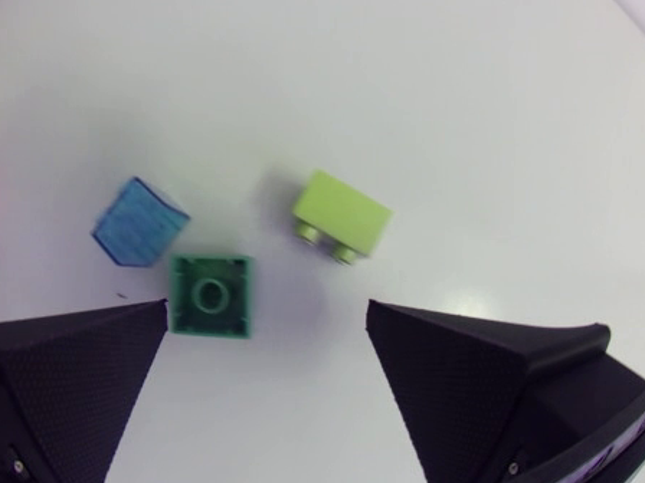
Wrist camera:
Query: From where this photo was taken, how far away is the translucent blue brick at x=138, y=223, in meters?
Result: That's 0.112 m.
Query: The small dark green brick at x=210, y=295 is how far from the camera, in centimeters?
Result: Depth: 12.3 cm.
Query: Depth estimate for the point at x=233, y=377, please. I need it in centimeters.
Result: It's about 13.6 cm away.
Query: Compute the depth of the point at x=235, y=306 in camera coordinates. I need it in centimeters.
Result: It's 12.8 cm away.
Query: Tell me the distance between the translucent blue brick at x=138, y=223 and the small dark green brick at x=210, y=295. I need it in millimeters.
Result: 40 mm
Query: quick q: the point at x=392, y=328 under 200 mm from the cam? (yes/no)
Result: yes
